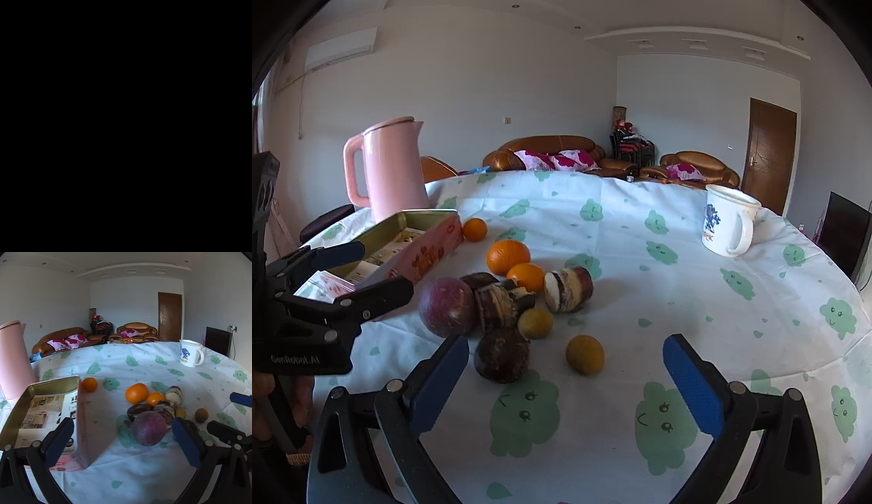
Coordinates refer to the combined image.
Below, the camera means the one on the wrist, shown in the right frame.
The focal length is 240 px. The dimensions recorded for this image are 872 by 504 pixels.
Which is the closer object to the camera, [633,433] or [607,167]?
[633,433]

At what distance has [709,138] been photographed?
3053 mm

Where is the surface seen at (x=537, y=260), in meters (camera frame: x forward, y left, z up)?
(0.293, 0.034, 0.008)

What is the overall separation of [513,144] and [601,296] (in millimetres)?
2892

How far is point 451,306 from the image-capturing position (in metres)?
0.160

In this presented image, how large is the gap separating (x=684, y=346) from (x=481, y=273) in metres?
0.192

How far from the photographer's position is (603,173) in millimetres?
2927

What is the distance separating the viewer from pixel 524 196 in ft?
1.539

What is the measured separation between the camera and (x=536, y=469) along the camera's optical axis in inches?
3.84

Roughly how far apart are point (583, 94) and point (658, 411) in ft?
14.268

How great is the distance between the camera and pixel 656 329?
195 mm

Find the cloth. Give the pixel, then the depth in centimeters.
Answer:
(639, 272), 27.1 centimeters

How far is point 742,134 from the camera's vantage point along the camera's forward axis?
8.581 ft

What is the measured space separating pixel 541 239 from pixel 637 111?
15.283ft

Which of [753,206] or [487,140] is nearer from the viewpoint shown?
[753,206]

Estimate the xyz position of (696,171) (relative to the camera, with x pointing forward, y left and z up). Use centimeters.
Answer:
(287.6, -191.4, 138.7)

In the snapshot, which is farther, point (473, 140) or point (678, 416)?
point (473, 140)

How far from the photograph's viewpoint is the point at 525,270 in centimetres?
22.2
